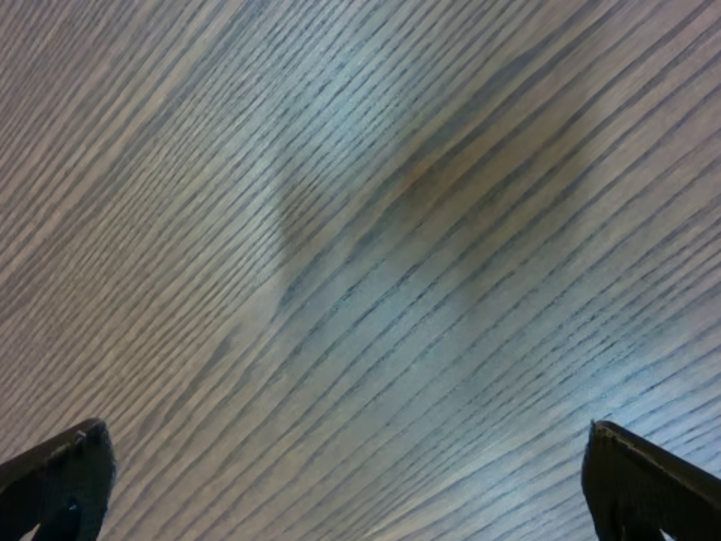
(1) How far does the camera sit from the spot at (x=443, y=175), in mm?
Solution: about 191 mm
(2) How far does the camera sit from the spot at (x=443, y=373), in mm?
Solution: about 215 mm
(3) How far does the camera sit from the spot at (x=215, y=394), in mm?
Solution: about 232 mm
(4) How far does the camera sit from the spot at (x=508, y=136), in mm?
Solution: about 185 mm
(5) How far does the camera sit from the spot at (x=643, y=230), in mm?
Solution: about 189 mm
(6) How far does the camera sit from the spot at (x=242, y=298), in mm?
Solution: about 216 mm
